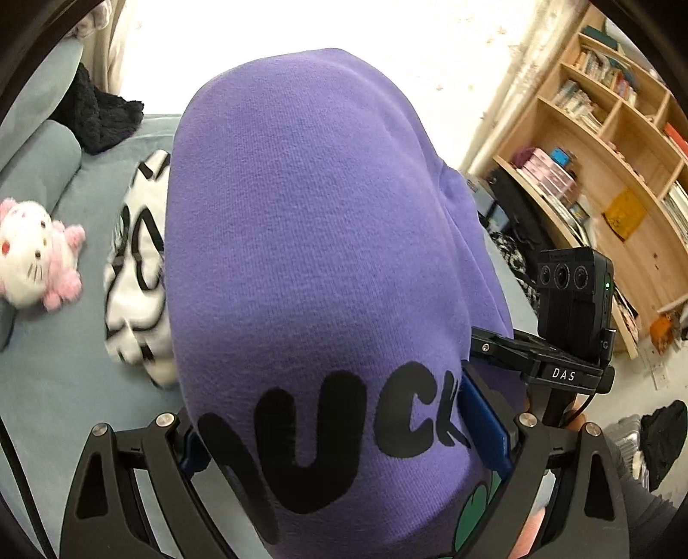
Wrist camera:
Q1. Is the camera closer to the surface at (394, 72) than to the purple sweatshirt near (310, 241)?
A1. no

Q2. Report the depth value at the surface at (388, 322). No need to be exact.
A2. ~65 millimetres

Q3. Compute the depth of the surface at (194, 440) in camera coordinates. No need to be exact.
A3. ~72 millimetres

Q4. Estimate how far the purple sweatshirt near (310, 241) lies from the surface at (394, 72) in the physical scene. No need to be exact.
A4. ~1229 millimetres

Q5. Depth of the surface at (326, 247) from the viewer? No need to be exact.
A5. ~62 millimetres

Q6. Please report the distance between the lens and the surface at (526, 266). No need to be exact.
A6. ~1085 millimetres

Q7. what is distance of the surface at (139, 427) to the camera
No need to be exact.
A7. ~252 millimetres

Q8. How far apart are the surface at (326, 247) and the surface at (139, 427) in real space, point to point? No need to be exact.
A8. ~391 millimetres

